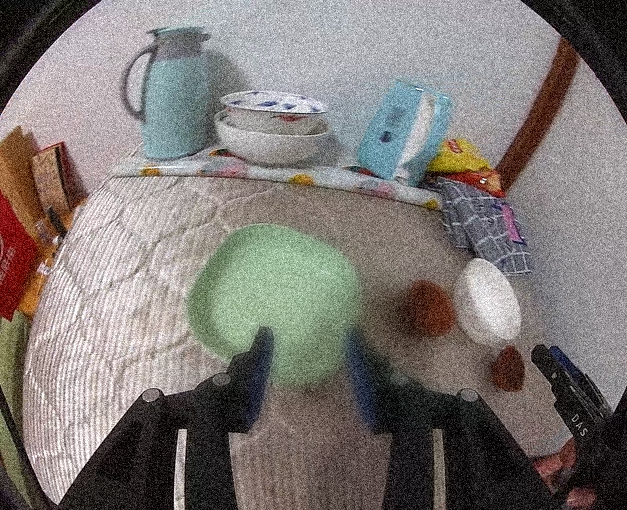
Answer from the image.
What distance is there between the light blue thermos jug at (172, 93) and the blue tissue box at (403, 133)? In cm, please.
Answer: 38.4
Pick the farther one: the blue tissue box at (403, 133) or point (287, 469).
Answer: blue tissue box at (403, 133)
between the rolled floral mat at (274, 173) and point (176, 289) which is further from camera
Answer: rolled floral mat at (274, 173)
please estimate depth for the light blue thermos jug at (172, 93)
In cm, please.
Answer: 24.6
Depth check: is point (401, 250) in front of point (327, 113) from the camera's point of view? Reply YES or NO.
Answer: YES.
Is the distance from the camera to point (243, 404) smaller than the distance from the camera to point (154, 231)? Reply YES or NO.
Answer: YES.
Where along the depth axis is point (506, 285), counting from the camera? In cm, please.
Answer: 27.3
